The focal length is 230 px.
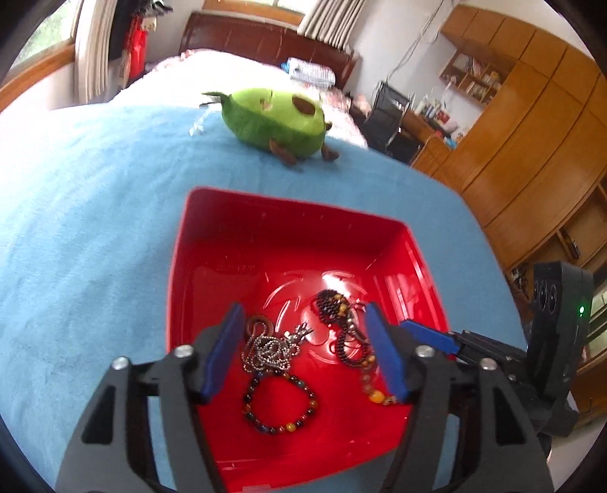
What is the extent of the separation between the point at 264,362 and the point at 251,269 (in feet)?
0.31

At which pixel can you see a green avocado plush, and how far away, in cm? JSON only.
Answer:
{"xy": [273, 118], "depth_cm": 30.7}

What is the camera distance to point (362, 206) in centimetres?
37.0

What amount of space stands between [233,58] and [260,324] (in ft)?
7.62

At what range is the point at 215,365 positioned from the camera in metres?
0.07

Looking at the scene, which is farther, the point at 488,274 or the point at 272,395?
the point at 488,274

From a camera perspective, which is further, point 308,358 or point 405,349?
point 308,358

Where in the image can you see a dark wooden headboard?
(266, 38)

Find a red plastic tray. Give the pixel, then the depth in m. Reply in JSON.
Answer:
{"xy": [288, 205], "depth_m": 0.216}

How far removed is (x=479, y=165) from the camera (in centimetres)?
141.5

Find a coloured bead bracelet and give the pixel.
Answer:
(281,404)

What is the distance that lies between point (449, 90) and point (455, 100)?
7.00 inches

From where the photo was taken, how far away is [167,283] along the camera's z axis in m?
0.19

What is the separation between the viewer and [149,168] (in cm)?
25.2

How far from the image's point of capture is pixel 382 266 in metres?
0.31

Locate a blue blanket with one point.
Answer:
[84,212]

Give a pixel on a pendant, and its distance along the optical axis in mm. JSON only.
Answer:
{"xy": [271, 351], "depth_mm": 190}

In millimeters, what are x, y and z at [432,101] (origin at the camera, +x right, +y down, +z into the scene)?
(1651, -1933, 2229)

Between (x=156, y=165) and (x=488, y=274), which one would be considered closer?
(x=156, y=165)

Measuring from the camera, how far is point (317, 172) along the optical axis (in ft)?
1.24

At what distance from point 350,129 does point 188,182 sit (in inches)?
62.63

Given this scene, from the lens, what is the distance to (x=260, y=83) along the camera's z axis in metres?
1.45

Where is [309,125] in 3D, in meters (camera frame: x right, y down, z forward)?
(0.007, -0.195, 0.328)
